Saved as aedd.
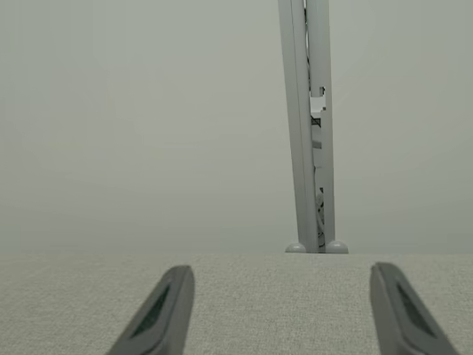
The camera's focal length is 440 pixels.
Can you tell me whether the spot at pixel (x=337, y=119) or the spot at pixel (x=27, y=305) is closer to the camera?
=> spot at pixel (x=27, y=305)
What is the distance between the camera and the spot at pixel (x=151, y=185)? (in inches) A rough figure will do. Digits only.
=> 30
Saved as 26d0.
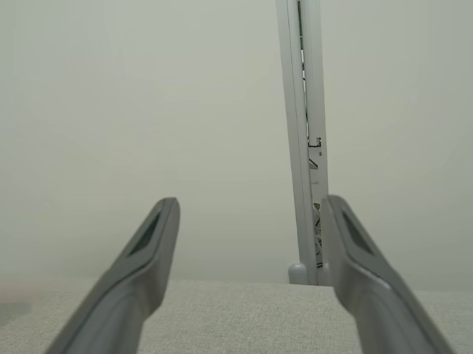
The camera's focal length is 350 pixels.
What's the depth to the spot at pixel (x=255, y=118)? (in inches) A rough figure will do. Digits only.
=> 26
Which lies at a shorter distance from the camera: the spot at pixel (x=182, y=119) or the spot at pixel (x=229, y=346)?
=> spot at pixel (x=229, y=346)
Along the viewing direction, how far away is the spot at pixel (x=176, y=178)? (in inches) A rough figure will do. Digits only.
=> 29
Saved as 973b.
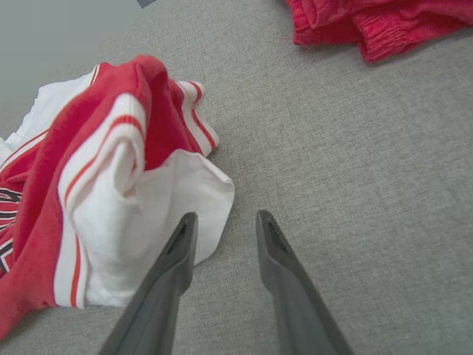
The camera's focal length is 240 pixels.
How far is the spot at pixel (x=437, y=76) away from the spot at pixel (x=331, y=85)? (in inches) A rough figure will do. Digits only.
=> 2
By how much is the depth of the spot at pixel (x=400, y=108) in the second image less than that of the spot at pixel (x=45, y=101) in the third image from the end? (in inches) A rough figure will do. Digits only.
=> 7
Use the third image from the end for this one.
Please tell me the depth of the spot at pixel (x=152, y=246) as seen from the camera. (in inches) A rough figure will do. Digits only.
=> 32
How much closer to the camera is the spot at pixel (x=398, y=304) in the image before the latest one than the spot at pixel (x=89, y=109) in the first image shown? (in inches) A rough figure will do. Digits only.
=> 27
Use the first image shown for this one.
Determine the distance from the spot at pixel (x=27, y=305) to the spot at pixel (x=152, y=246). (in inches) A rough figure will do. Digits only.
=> 16
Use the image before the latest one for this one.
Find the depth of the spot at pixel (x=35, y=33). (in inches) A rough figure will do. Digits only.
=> 28
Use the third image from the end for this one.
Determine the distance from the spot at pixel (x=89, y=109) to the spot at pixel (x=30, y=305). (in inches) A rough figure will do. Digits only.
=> 17
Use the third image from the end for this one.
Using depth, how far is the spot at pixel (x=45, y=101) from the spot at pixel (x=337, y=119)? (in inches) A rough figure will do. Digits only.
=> 19
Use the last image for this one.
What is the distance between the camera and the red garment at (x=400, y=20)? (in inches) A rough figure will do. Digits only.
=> 5
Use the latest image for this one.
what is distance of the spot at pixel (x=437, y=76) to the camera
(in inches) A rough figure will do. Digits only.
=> 5
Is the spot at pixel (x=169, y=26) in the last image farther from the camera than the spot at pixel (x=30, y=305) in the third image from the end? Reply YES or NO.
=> NO.
